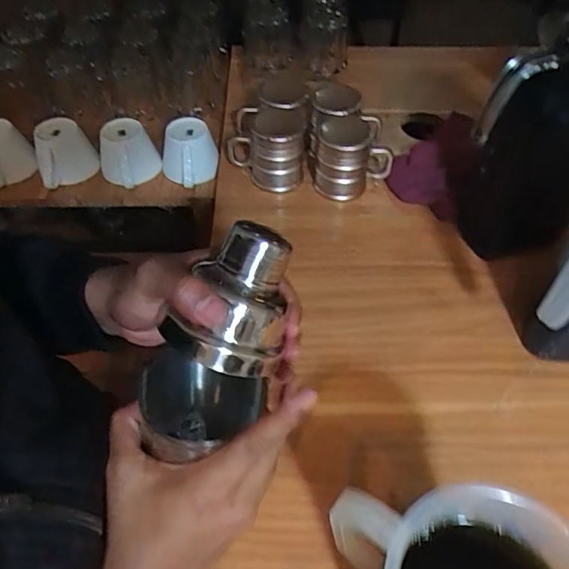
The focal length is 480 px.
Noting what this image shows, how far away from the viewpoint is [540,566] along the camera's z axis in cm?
25.6

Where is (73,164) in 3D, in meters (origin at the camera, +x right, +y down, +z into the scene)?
(-0.321, -0.183, 0.733)

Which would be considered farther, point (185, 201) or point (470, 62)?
point (470, 62)

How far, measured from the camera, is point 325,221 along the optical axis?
64.9 centimetres

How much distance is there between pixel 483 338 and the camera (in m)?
0.532

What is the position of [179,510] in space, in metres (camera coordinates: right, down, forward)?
(-0.061, 0.132, 0.282)

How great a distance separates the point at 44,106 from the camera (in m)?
0.745

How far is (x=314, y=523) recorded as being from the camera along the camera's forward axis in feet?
1.358

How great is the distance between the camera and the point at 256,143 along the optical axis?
0.628m

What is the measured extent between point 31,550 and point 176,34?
79.6 cm

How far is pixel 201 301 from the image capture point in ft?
0.857

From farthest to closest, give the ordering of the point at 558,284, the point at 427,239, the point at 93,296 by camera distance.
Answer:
the point at 427,239, the point at 558,284, the point at 93,296

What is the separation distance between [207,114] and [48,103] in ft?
0.797

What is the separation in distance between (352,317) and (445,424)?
5.80 inches

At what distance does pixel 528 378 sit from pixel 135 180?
1.897 ft

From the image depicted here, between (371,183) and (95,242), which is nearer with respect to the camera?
(371,183)

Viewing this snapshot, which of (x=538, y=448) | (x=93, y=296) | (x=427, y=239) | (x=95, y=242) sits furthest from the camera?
(x=95, y=242)

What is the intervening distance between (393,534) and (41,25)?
89.9cm

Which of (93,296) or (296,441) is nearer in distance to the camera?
(93,296)

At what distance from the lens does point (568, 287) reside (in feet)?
1.249

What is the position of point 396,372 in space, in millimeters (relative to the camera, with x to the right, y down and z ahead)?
(117, 92, 504)

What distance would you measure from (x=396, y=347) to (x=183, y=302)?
12.50 inches

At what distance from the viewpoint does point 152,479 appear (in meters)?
0.293
